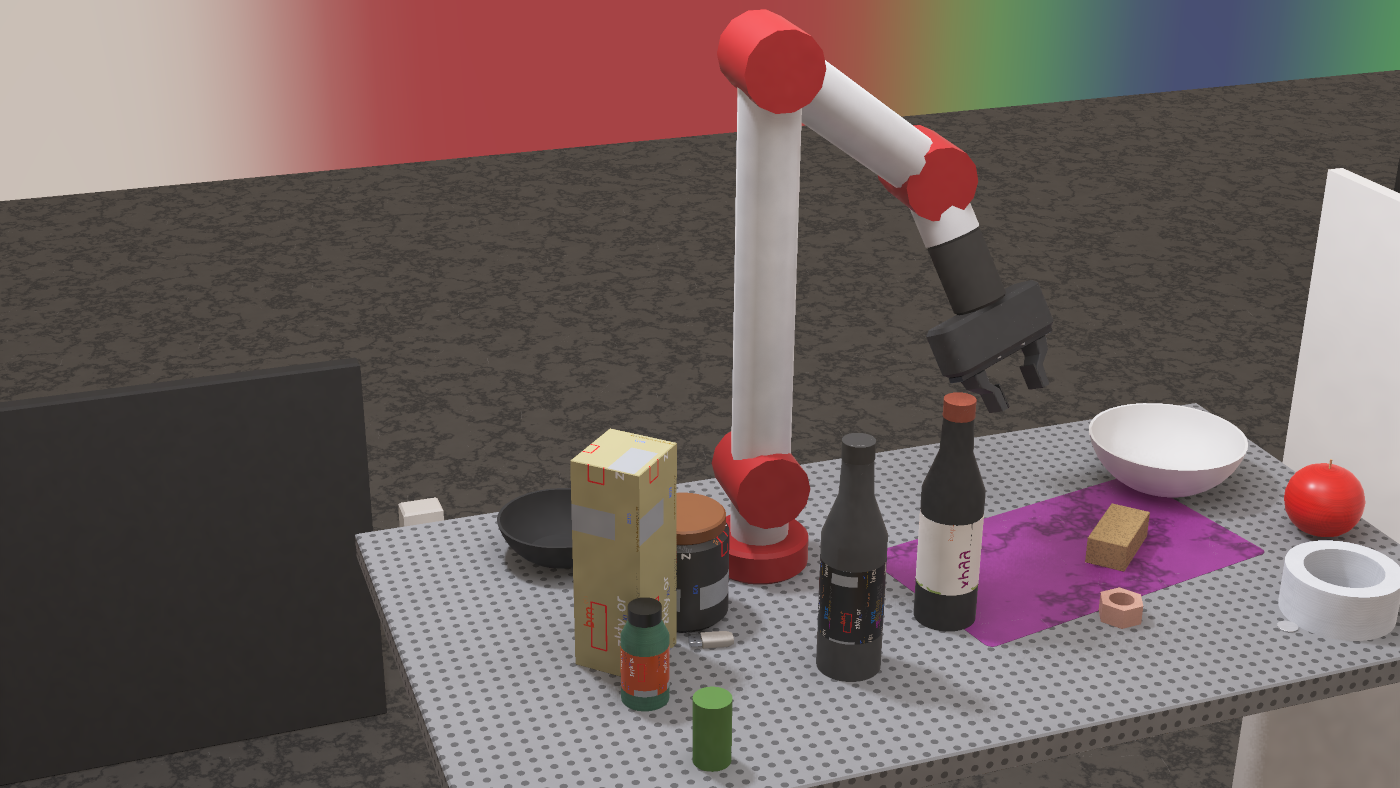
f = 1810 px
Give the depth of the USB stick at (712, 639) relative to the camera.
1.70 meters
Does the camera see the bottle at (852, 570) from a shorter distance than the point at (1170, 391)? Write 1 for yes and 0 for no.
1
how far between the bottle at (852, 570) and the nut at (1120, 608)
0.30 meters
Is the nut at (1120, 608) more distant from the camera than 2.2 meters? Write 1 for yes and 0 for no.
0
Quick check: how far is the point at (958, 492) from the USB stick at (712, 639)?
0.27 meters
